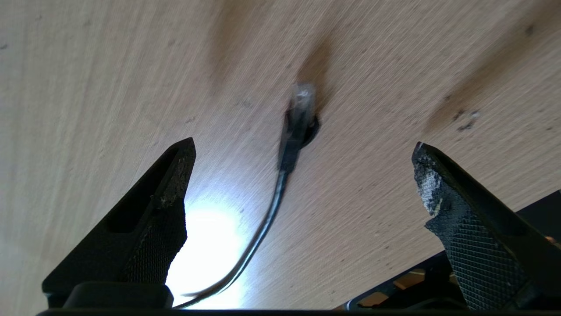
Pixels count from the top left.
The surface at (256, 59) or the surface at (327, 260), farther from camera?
The surface at (327, 260).
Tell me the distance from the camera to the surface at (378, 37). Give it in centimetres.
I'd estimate 11.0 centimetres.
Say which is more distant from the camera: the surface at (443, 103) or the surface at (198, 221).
The more distant is the surface at (198, 221).
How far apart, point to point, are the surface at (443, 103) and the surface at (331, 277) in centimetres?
Roughly 14.2 centimetres.
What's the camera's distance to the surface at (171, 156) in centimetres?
9.9 centimetres.
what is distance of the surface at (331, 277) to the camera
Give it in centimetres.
It's 20.7 centimetres away.
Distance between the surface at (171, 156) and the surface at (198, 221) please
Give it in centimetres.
Somewhere around 9.9 centimetres.
